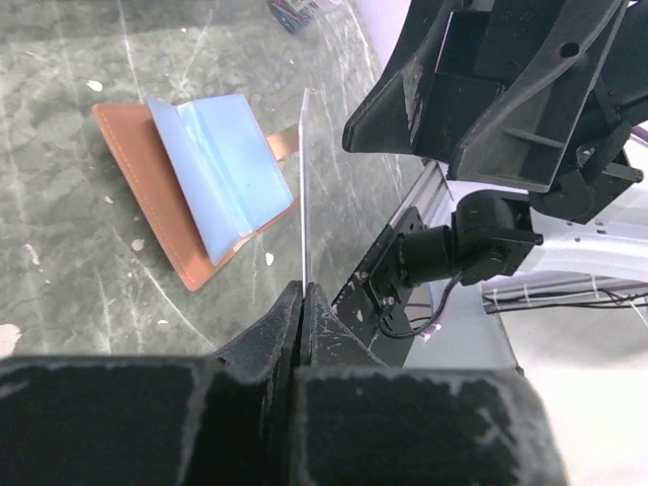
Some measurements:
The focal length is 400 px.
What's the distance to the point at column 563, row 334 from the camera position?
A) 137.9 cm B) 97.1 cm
B) 97.1 cm
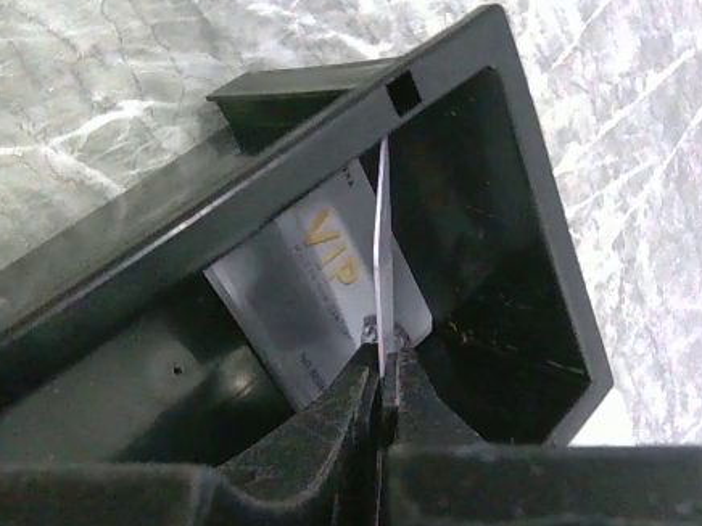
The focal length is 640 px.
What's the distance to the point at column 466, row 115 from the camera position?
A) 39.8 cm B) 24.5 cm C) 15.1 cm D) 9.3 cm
C) 15.1 cm
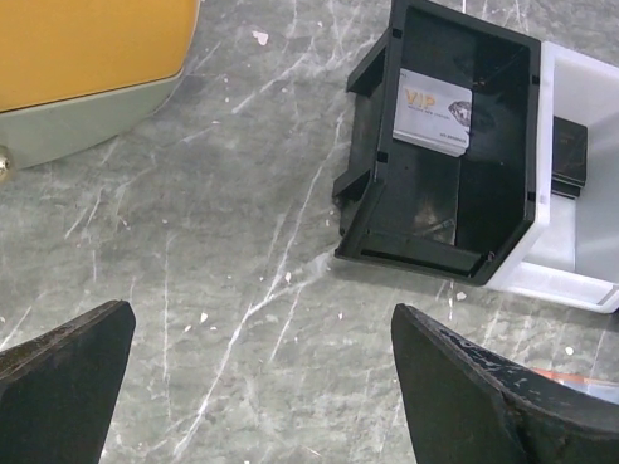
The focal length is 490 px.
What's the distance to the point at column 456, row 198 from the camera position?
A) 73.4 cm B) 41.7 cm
B) 41.7 cm
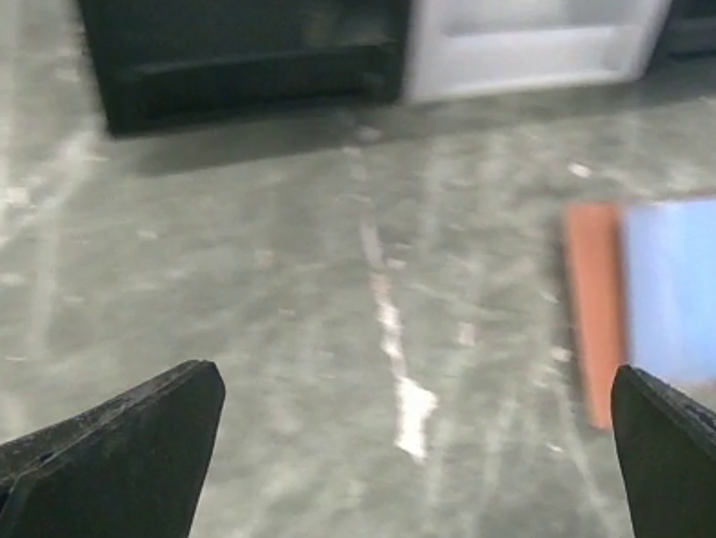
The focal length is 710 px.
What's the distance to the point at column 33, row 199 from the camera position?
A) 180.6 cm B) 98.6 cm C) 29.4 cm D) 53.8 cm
C) 29.4 cm
